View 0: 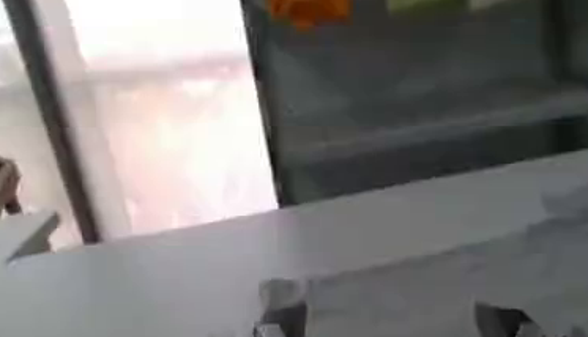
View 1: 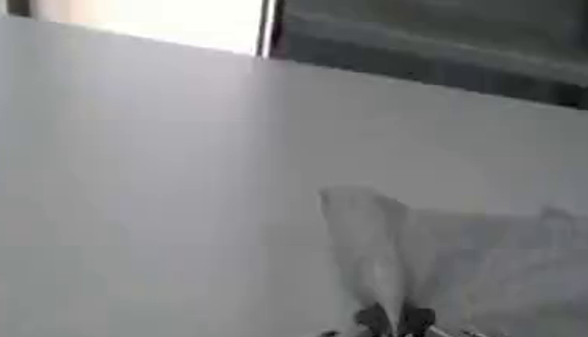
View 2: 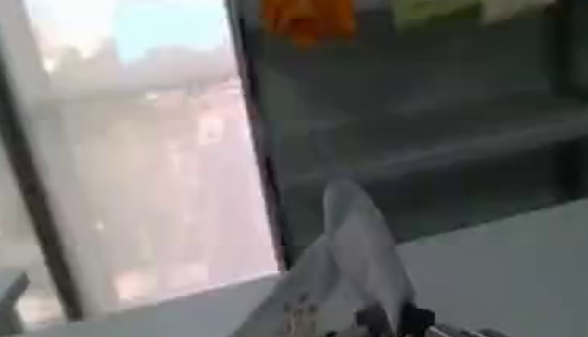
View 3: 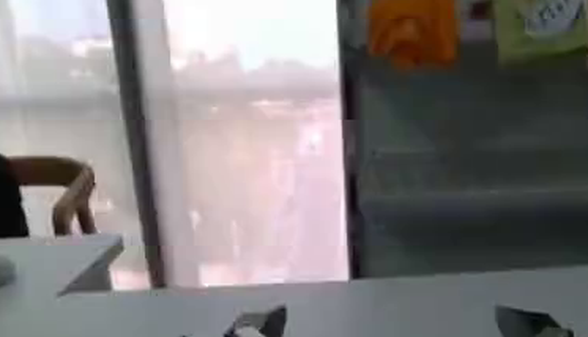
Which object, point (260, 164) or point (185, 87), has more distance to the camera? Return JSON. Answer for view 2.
{"result": "point (185, 87)"}
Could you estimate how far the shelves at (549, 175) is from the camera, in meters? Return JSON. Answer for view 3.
{"result_m": 1.18}
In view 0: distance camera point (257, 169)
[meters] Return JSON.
{"result_m": 1.85}
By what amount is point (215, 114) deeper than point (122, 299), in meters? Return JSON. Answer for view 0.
{"result_m": 1.25}
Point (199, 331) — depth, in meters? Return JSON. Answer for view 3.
{"result_m": 0.52}
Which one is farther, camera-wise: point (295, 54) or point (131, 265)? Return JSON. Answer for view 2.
{"result": "point (131, 265)"}
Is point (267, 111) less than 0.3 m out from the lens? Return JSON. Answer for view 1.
{"result": false}
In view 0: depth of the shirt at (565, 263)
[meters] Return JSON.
{"result_m": 0.45}
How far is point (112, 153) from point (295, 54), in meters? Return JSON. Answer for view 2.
{"result_m": 0.66}
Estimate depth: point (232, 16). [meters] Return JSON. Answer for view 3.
{"result_m": 1.66}
